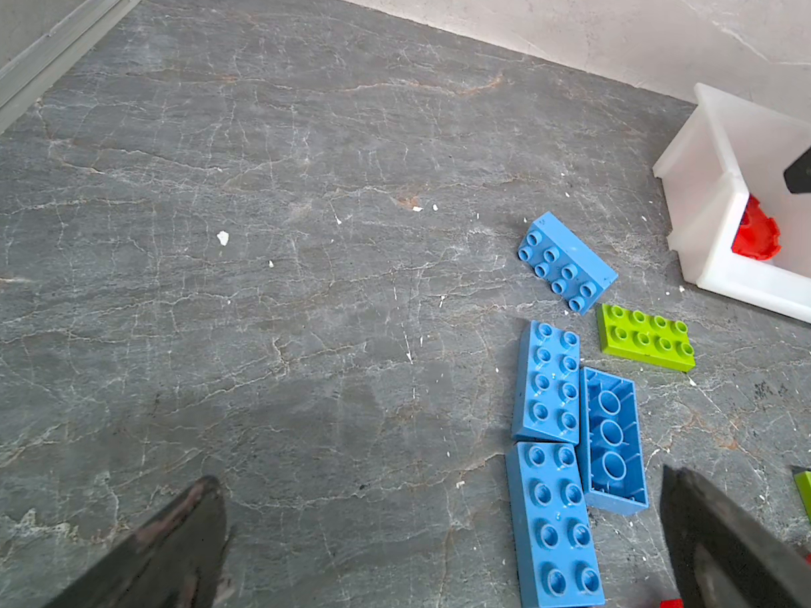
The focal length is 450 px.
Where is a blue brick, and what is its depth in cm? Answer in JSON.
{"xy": [559, 573], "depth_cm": 19.5}
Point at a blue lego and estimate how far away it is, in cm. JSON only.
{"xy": [559, 257], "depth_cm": 30.3}
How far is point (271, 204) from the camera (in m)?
0.300
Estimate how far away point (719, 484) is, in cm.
26.3
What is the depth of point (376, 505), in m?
0.212
